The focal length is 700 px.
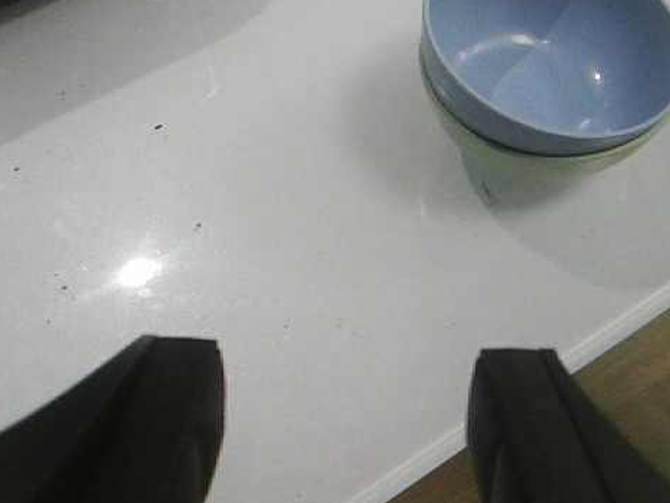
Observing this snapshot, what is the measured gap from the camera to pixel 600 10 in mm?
381

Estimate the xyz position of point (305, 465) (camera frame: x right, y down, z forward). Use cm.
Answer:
(-1.4, 9.9, 33.3)

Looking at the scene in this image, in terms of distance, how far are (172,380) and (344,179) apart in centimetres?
30.2

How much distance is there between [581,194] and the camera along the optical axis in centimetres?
37.8

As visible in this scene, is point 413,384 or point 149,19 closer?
point 413,384

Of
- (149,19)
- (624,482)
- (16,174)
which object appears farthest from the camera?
(149,19)

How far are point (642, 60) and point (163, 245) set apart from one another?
27.4cm

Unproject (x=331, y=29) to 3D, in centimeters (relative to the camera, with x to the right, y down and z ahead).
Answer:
(-0.2, -14.3, 44.9)

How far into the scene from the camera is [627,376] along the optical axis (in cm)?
106.7

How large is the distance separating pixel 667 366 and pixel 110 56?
942mm

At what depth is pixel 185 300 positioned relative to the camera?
0.375 m

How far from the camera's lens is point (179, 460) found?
0.290 ft

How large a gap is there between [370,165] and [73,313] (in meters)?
0.180

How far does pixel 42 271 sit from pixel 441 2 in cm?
25.9

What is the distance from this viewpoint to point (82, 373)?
364 mm

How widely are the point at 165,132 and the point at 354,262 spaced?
0.145 meters

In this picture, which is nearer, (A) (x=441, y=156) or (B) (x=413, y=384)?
(B) (x=413, y=384)

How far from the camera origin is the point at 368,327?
1.175 feet

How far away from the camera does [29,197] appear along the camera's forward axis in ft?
1.359

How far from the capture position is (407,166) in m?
0.397

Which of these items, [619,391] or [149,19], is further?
[619,391]

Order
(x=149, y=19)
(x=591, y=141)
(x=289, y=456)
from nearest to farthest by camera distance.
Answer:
(x=591, y=141) → (x=289, y=456) → (x=149, y=19)

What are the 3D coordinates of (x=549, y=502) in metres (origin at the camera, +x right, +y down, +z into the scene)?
(0.024, 0.029, 0.081)
